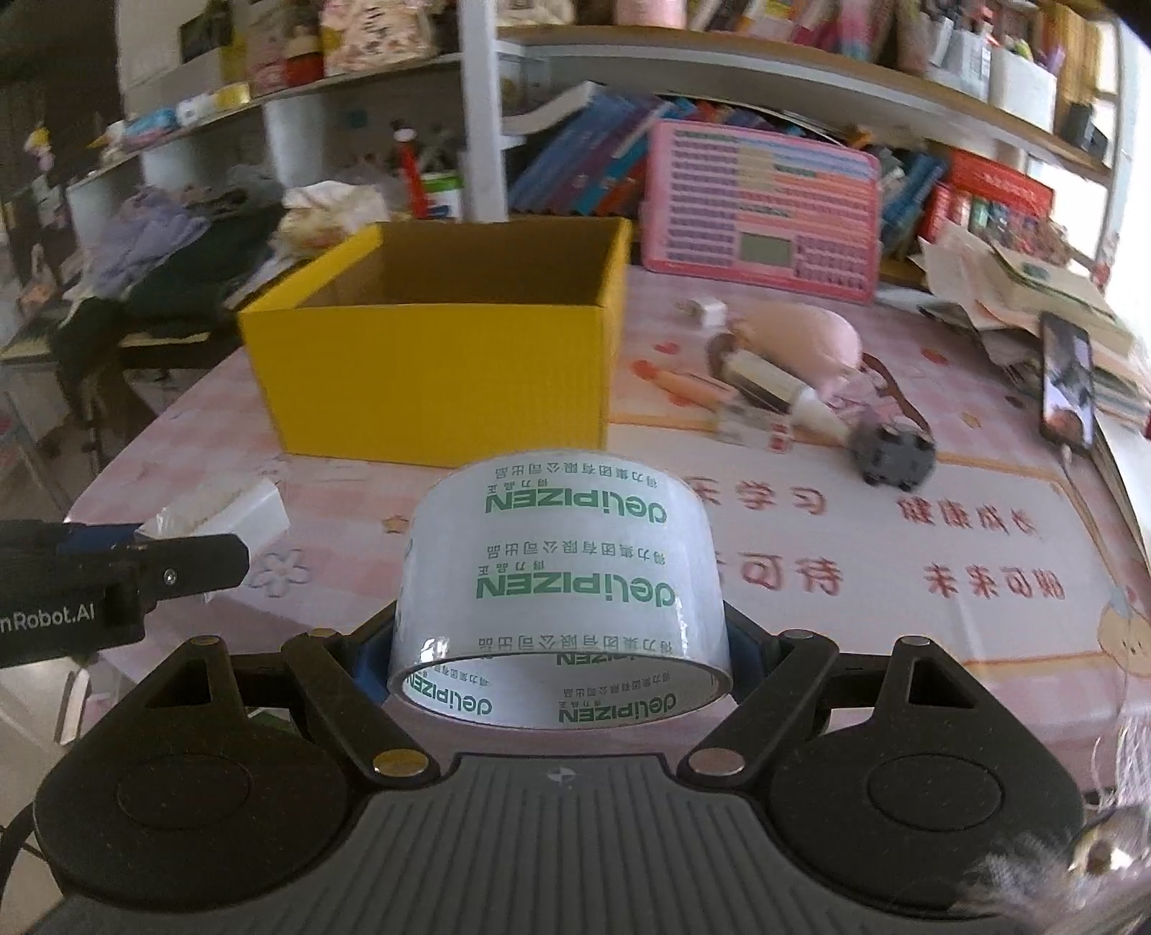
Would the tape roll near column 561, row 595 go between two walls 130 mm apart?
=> yes
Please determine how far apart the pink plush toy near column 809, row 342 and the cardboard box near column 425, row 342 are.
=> 286 mm
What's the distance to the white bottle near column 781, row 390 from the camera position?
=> 379 mm
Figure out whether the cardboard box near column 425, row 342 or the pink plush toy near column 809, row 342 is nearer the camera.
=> the cardboard box
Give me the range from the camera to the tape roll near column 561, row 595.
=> 88 mm
